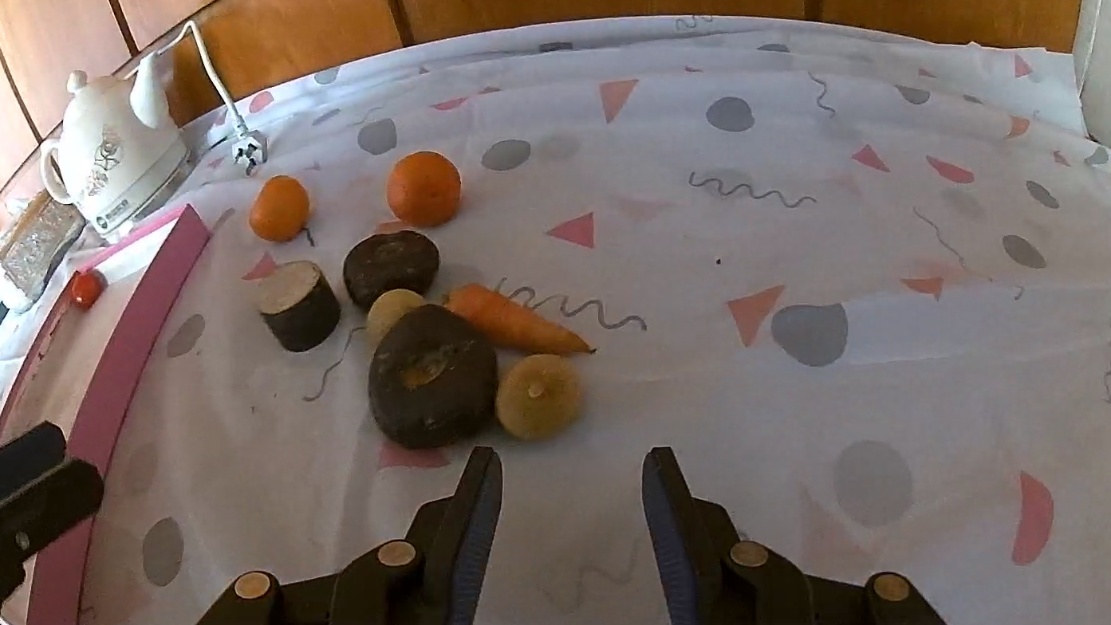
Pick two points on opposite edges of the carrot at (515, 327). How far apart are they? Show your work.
Actual size ≈ 5.0 cm
Edges: (449, 295), (567, 353)
Apparent size = √((567 − 449)² + (353 − 295)²) = 131 px
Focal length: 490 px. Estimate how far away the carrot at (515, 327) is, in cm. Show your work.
Depth = focal length × actual size ÷ apparent size = 490 × 5.0 ÷ 131 = 18.7 cm
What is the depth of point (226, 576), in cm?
12.8
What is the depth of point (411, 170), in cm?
22.3
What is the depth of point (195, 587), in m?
0.12
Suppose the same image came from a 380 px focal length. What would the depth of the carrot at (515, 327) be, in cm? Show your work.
Depth = focal length × actual size ÷ apparent size = 380 × 5.0 ÷ 131 = 14.5 cm
